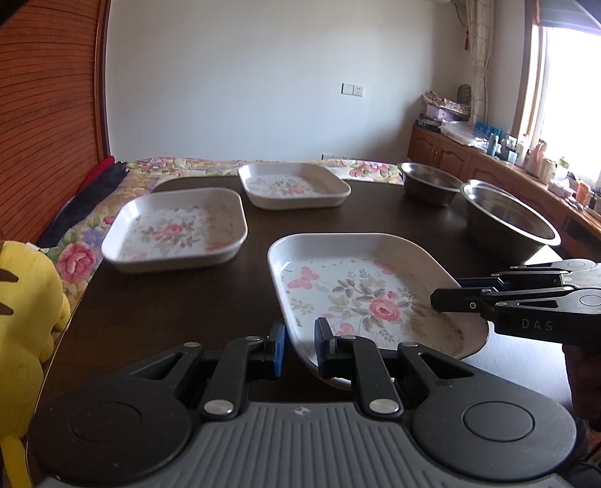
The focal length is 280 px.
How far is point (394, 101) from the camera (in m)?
1.909
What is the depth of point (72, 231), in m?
0.559
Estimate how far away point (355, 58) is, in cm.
166.5
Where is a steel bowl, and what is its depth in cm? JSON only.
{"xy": [431, 185], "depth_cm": 39.8}
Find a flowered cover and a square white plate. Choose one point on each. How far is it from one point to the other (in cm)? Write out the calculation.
Flowered cover: at (76, 258), depth ≈ 52.5 cm
Square white plate: at (272, 185), depth ≈ 40.2 cm
Offset in the image plane ≈ 52.6 cm
Depth offset = 52.5 - 40.2 = 12.3 cm
Straight-line distance = √(offset in the image plane² + depth offset²) = √(52.6² + 12.3²) = 54.0 cm
